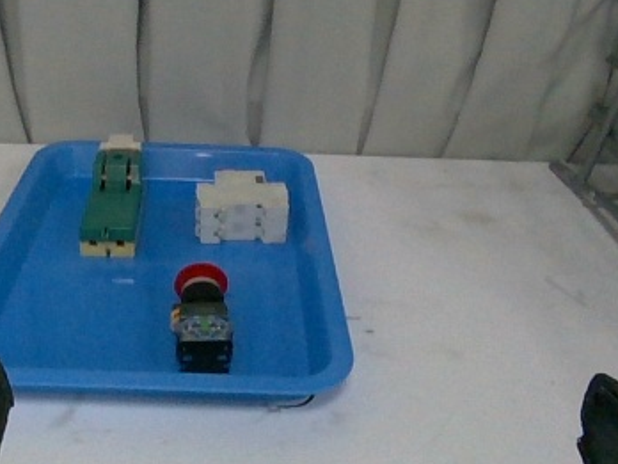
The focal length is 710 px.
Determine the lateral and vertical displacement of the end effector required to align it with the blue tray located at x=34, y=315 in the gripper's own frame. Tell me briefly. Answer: The gripper should go 5.5 inches left and 9.6 inches down.
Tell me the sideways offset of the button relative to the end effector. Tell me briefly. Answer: About 0.8 inches left.
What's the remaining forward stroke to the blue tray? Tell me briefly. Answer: That'd be 12.9 inches.
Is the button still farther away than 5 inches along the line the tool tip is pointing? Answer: yep
